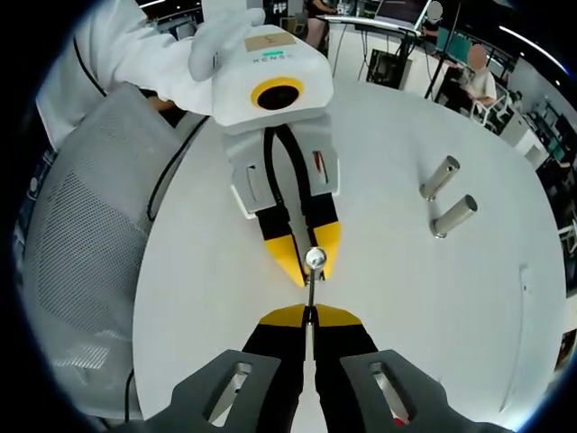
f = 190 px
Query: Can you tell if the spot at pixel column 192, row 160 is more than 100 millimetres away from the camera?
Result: Yes.
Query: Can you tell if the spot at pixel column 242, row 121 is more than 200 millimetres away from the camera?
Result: No.
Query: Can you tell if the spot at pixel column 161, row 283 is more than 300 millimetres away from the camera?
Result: No.
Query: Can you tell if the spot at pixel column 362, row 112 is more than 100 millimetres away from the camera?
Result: Yes.
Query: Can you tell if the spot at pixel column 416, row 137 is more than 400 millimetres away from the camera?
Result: No.
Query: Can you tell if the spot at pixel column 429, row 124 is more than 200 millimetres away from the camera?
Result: Yes.
